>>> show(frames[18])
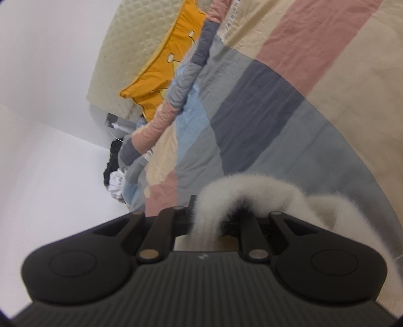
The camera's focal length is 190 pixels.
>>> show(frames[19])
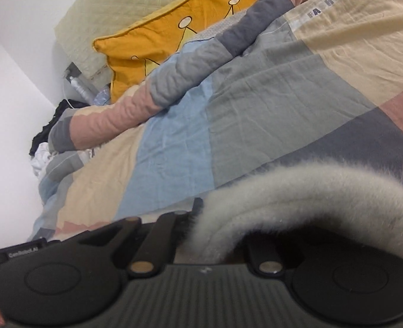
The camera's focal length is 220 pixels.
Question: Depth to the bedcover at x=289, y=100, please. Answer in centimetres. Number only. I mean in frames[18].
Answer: 21.8

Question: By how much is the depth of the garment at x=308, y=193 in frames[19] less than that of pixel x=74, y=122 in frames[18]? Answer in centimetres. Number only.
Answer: 123.1

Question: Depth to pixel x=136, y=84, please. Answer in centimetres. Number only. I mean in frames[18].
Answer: 92.2

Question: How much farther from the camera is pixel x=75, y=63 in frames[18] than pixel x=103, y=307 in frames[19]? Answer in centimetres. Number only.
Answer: 91.9

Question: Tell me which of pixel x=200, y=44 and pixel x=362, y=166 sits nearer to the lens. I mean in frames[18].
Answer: pixel x=362, y=166

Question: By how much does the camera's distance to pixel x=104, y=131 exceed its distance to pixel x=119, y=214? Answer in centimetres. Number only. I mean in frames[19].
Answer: 14.7

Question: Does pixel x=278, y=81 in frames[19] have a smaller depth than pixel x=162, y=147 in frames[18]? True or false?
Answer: True.

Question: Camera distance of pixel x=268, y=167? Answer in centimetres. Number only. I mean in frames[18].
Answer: 21.2

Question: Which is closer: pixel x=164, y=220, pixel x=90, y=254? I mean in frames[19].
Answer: pixel x=90, y=254

